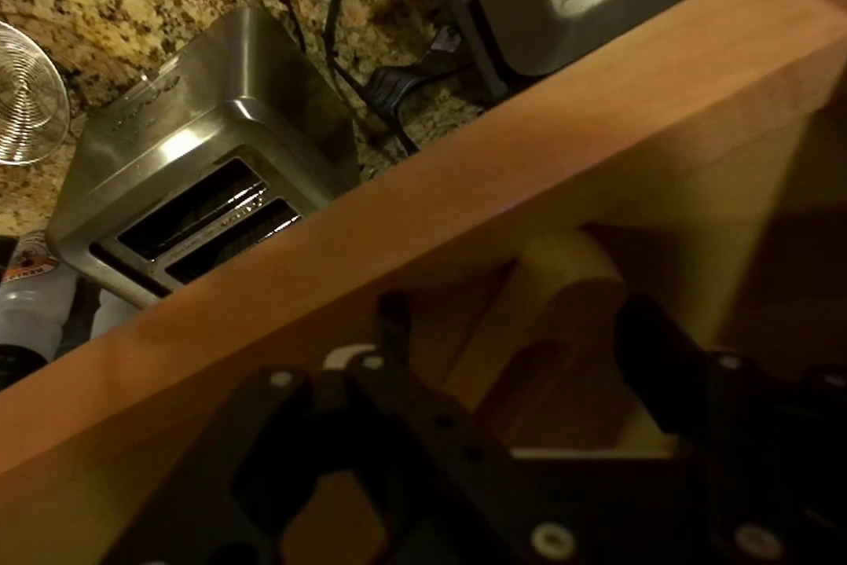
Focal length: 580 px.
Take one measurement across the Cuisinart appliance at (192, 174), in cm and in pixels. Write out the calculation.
Real span ~ 30.6 cm
Edges: (74, 267), (321, 75)
Apparent span = sqrt((321 - 74)**2 + (267 - 75)**2) = 313 px
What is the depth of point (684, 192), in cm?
15.4
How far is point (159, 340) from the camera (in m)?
0.187
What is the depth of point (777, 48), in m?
0.133
